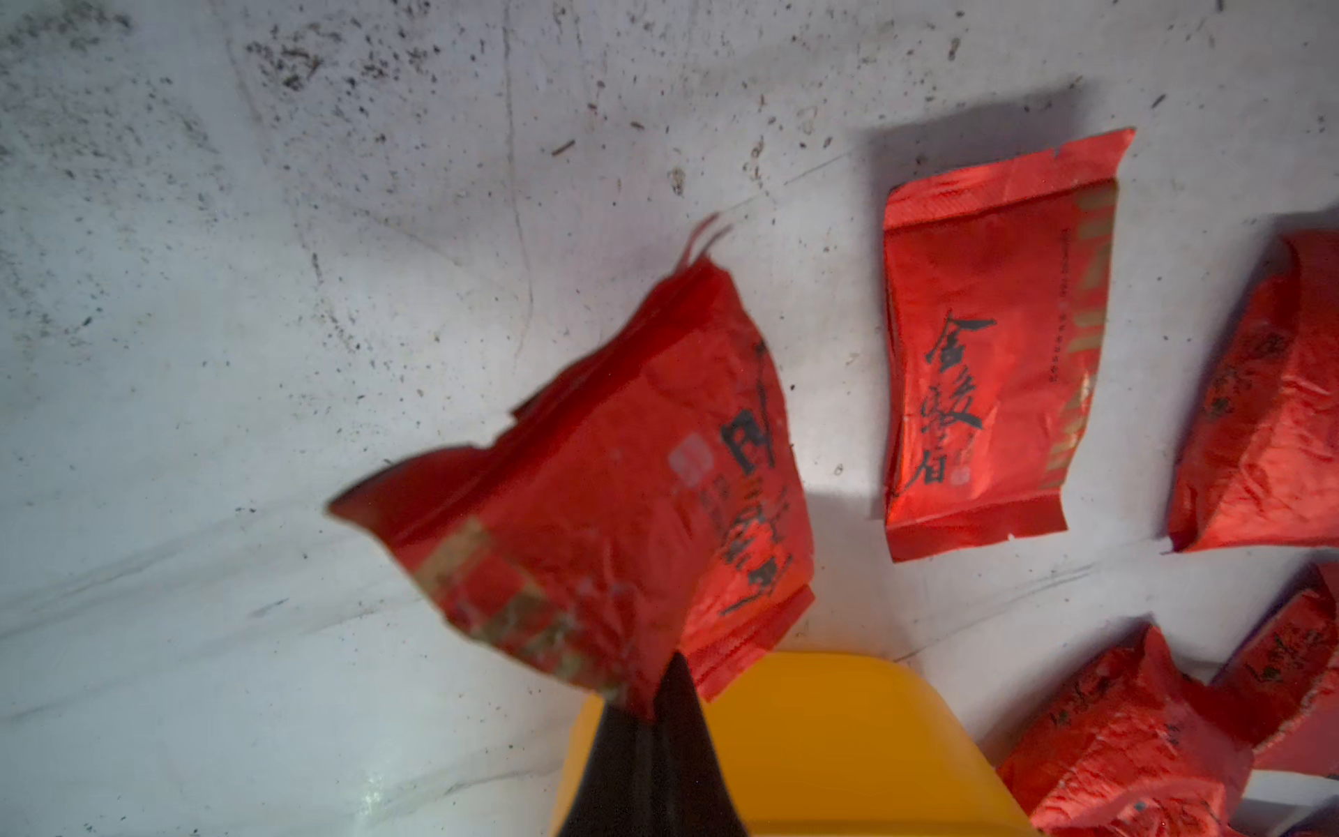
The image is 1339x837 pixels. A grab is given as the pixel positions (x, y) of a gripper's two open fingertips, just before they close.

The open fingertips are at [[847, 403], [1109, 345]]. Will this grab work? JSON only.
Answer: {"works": true}

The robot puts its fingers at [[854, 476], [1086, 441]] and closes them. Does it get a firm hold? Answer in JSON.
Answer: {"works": true}

